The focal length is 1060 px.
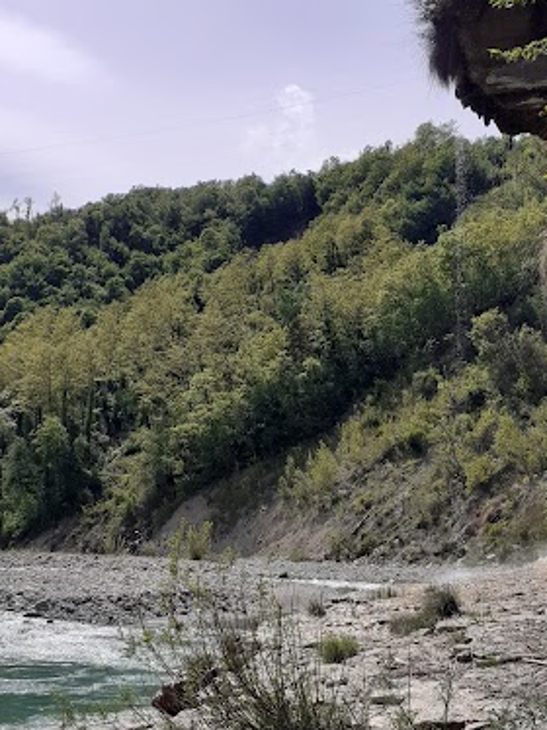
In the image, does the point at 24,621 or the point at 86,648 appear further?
the point at 24,621

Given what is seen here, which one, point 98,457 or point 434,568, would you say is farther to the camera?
point 98,457

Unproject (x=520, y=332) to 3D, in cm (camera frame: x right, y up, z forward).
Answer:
(1440, 187, 6139)

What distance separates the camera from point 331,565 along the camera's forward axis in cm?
4028

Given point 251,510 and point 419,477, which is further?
point 251,510

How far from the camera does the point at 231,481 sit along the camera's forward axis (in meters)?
69.3

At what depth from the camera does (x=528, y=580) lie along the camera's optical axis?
15.4 m

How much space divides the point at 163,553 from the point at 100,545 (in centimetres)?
1925

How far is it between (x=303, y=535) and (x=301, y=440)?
13.7 m

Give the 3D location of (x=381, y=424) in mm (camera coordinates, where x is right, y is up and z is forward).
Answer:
(6581, -3626, 63959)

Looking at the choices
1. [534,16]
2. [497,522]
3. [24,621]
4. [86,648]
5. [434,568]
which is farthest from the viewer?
[497,522]

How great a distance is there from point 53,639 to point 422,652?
480 inches

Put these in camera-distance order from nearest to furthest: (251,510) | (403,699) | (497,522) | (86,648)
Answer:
(403,699), (86,648), (497,522), (251,510)

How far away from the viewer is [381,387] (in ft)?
229

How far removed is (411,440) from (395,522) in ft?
25.2

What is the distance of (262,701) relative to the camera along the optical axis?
21.0ft

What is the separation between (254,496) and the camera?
65898mm

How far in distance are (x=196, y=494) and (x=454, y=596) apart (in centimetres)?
5815

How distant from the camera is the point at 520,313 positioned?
68.3 m

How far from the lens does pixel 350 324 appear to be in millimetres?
73938

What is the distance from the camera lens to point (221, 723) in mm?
6510

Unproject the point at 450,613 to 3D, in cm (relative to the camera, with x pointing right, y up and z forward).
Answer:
(202, -285, 1197)

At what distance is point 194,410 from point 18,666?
190ft
